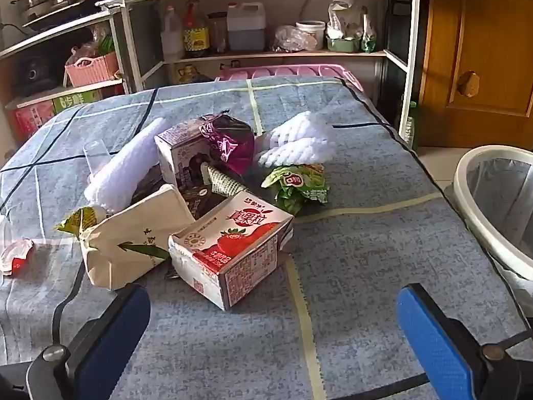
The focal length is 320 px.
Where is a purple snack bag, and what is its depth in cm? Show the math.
Pixel: (231, 137)
Edges: (214, 115), (250, 164)
Size in pixels = sqrt((250 - 214)^2 + (164 - 115)^2) = 61 px
Real size: about 5.4 cm
Depth = focal length * real size / size in pixels = 320 * 5.4 / 61 = 28.3 cm
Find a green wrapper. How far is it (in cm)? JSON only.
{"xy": [302, 183], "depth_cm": 24.2}
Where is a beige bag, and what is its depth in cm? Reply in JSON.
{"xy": [128, 243], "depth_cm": 21.2}
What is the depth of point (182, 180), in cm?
28.5
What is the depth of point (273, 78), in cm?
53.0
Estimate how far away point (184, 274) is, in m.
0.20
